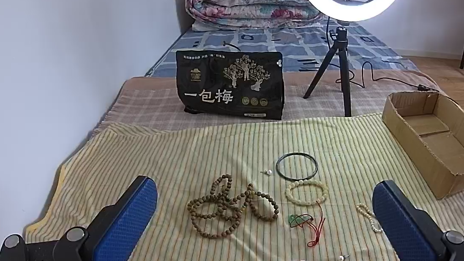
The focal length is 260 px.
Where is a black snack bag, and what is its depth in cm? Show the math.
Pixel: (215, 82)
Edges: (229, 114), (230, 51)
Span in pixels = sqrt((230 - 229)^2 + (114 - 51)^2) = 63 px
Physical span: about 13.8 cm
Depth = focal length * physical span / span in pixels = 260 * 13.8 / 63 = 57.0 cm
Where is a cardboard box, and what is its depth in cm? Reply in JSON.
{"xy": [454, 155], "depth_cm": 41.6}
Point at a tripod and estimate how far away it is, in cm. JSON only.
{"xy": [339, 46], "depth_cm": 54.7}
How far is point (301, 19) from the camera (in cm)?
129.7
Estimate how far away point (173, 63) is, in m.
0.921
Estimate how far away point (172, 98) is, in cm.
65.2
